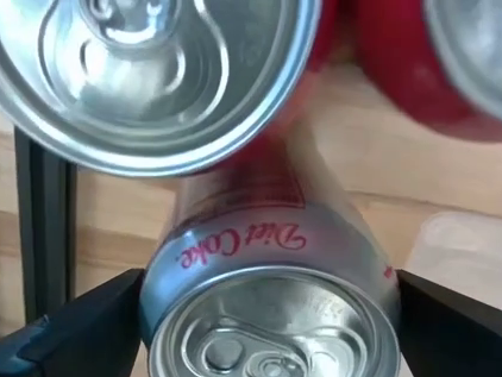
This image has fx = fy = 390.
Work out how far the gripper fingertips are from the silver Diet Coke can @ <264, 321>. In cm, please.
about 3.0 centimeters
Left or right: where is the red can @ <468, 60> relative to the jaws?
right
